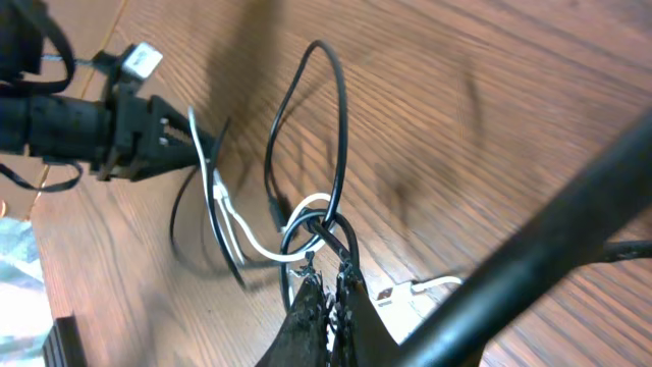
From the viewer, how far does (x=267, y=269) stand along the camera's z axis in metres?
0.302

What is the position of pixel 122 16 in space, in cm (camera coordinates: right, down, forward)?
(-38.2, -31.5, 62.5)

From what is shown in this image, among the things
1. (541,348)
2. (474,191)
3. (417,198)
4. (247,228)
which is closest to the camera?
(541,348)

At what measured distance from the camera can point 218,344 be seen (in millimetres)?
321

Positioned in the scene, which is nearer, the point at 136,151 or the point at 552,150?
the point at 552,150

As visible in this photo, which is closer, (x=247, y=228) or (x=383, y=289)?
(x=383, y=289)

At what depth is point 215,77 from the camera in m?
0.408

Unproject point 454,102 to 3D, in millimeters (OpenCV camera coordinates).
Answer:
(93, -56, 232)

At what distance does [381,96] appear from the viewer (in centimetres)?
26.7

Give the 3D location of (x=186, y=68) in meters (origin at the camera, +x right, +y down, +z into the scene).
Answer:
(-0.186, -0.155, 0.451)

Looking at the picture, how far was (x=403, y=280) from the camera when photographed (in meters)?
0.230

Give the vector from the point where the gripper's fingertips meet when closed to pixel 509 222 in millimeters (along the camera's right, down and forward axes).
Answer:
(114, -10, 105)

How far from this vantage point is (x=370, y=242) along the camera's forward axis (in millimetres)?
250

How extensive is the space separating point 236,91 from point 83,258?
400 mm

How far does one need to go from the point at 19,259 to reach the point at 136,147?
2.573ft

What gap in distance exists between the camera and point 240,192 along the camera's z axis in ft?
1.121

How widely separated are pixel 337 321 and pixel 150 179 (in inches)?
17.75

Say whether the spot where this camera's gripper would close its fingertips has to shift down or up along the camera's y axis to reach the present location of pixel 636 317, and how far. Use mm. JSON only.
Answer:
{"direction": "down", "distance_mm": 32}

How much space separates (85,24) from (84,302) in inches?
19.65

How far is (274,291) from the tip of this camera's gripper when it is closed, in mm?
212

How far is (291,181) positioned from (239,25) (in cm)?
22.2

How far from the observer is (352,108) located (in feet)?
0.920

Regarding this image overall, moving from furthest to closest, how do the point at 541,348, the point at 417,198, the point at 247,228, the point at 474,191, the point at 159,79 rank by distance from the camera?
the point at 159,79 > the point at 247,228 > the point at 417,198 > the point at 474,191 > the point at 541,348

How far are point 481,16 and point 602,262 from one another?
0.569 ft

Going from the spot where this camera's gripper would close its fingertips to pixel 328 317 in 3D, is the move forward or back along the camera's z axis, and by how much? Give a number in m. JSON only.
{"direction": "back", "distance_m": 0.021}

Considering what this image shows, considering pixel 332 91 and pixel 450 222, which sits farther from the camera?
pixel 332 91

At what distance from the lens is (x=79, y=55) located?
0.636m
